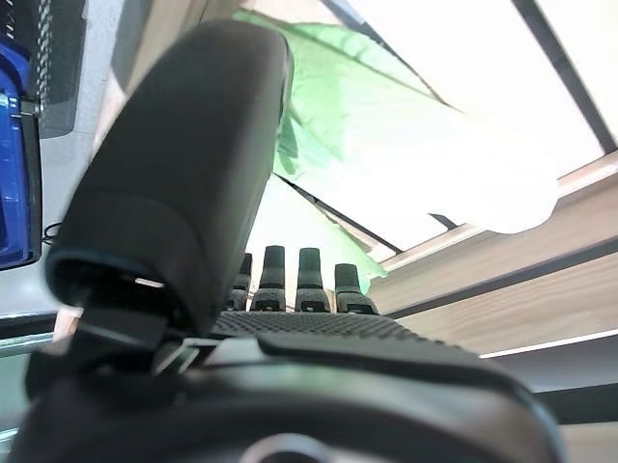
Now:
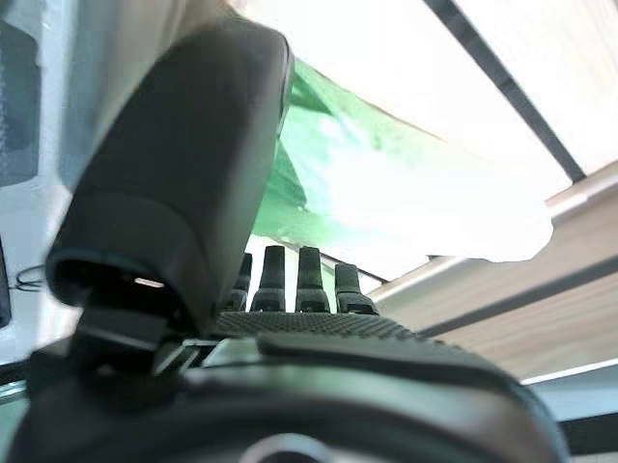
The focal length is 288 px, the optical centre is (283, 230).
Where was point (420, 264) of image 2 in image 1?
[437, 234]
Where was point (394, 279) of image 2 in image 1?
[408, 248]
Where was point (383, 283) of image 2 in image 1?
[397, 252]
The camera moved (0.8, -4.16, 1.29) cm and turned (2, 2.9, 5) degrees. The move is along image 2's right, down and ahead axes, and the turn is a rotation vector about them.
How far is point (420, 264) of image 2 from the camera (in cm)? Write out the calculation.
Match in image 1: (437, 234)
Lens distortion: small
With the camera's turn undone = (437, 234) rotated by (-2, -2.9, -5) degrees = (419, 231)
Parallax in y = 231 − 264 = -33 px
Pixels from centre = 231 − 230 = 1 px
Depth = (focal length × move down − pixels from centre × move ahead) / parallax = (288 × (-4.16) − 1 × 1.29) / (-33) = (-1198.08 − 1.29) / (-33) = -1199.37 / (-33) = 36.3 cm
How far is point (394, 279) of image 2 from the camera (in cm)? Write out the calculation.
Match in image 1: (408, 248)
Lens distortion: small
With the camera's turn undone = (408, 248) rotated by (-2, -2.9, -5) degrees = (393, 247)
Parallax in y = 247 − 279 = -32 px
Pixels from centre = 247 − 230 = 17 px
Depth = (focal length × move down − pixels from centre × move ahead) / parallax = (288 × (-4.16) − 17 × 1.29) / (-32) = (-1198.08 − 21.93) / (-32) = -1220.01 / (-32) = 38.1 cm
